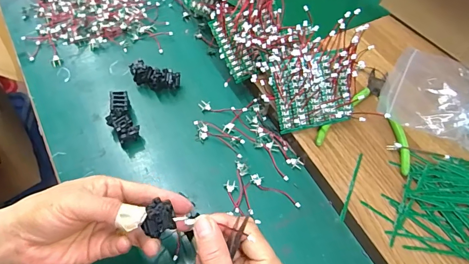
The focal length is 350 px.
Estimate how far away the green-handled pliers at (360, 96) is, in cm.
42.3
